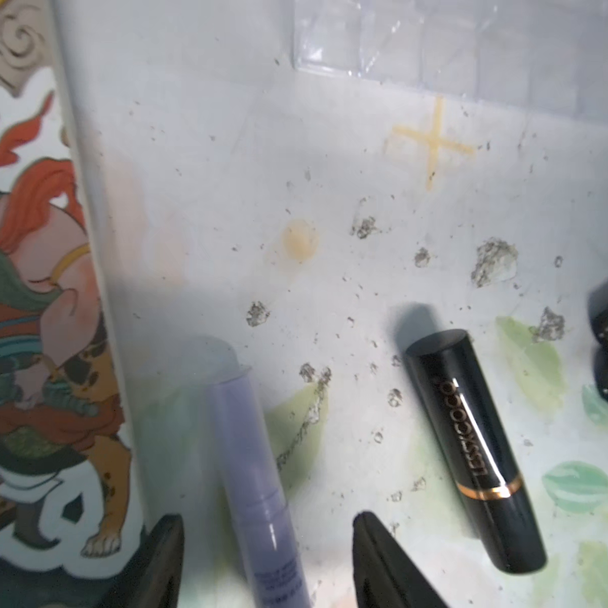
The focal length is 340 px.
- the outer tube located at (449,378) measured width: 2.0 cm
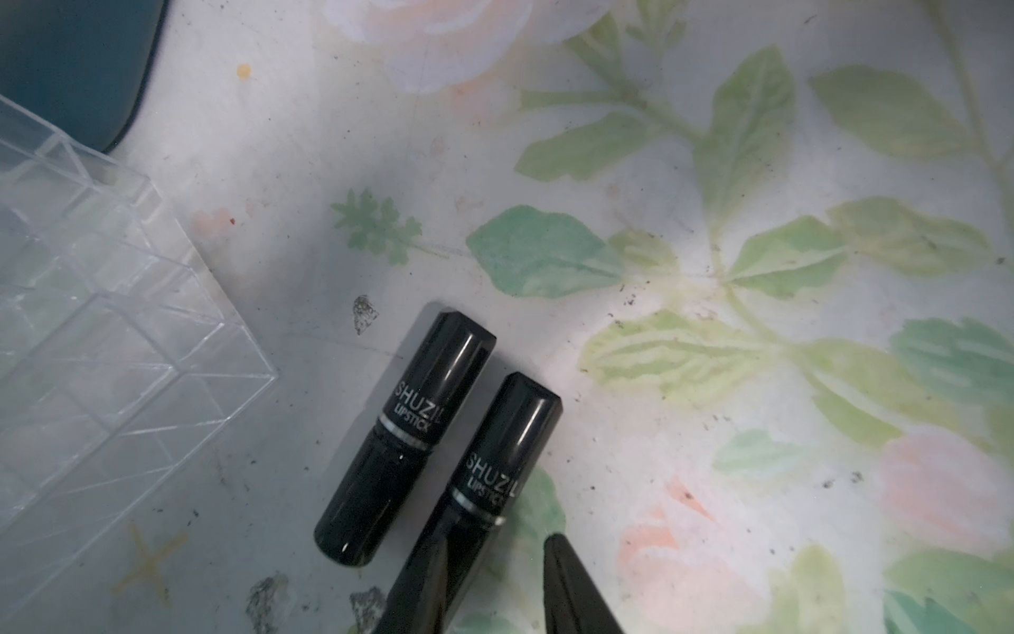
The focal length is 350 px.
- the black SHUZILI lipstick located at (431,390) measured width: 1.9 cm
